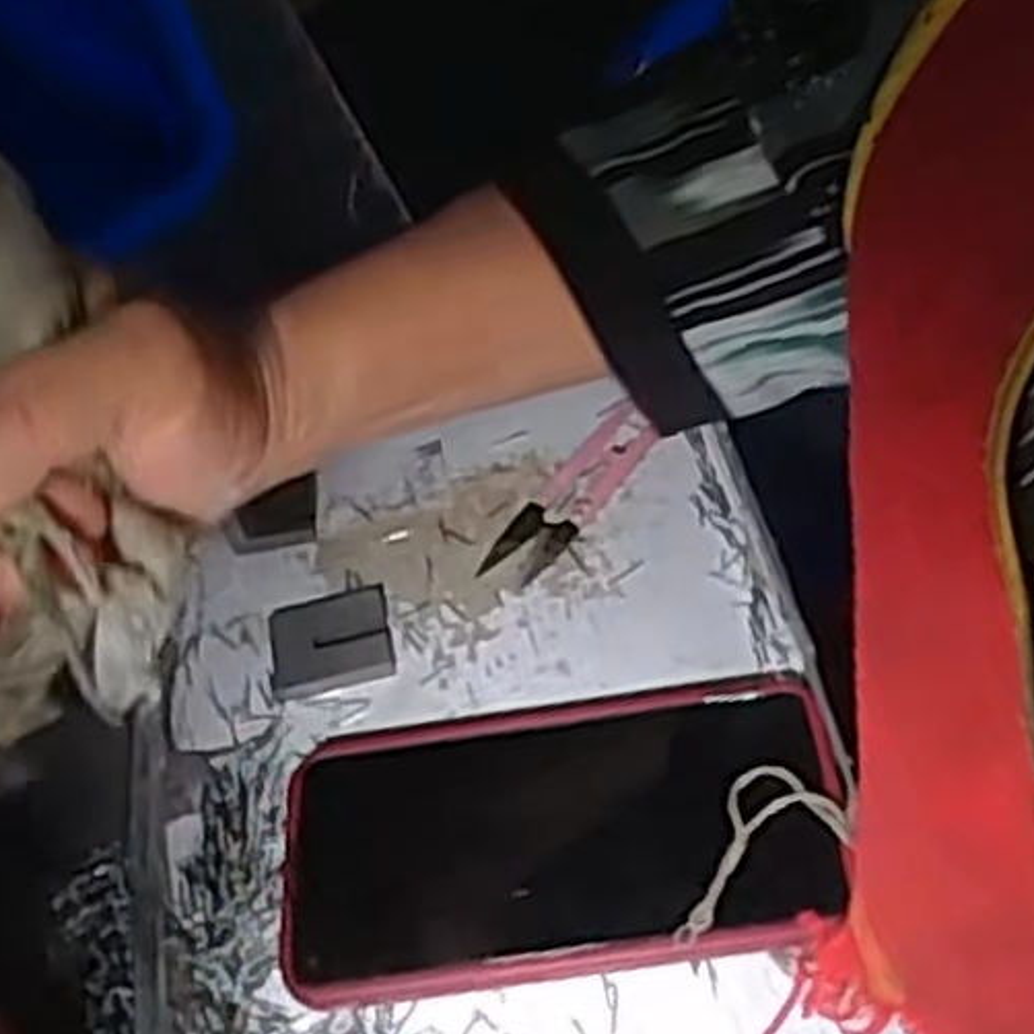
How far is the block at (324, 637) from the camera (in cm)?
47.3
